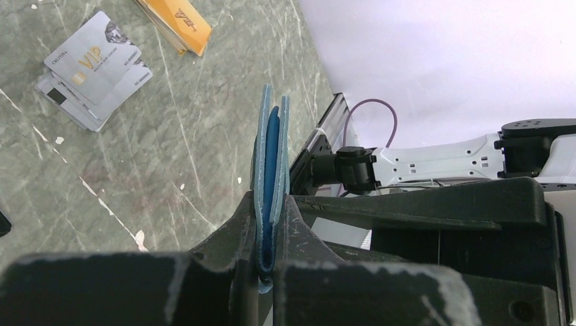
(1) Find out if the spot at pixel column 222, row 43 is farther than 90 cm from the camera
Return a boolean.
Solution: false
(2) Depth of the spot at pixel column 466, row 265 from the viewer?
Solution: ~14.3 cm
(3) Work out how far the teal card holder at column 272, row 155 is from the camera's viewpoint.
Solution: ~12.1 cm
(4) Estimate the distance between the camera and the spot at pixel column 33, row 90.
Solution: ~26.9 cm
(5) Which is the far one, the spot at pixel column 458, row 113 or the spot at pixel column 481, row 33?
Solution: the spot at pixel column 458, row 113
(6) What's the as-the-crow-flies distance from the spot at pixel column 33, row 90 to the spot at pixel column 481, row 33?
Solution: ~75.3 cm
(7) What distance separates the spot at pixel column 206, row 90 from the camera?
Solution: ~44.0 cm
